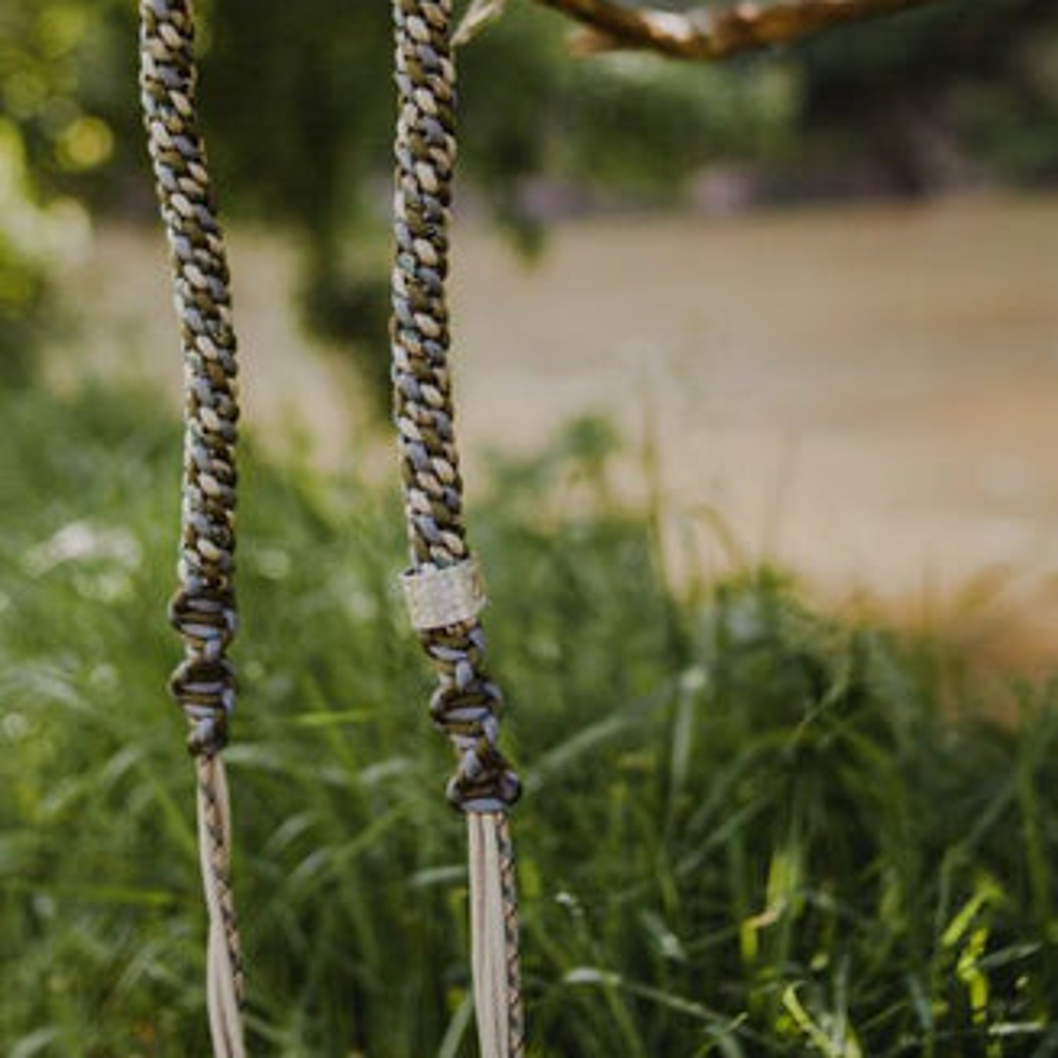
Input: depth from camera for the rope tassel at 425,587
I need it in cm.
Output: I'd estimate 70.9 cm.
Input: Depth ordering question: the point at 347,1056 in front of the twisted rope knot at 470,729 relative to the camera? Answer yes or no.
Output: No.
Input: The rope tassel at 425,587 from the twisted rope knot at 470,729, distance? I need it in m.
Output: Estimated: 0.042 m.
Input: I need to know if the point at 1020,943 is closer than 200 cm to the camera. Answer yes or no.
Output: Yes.
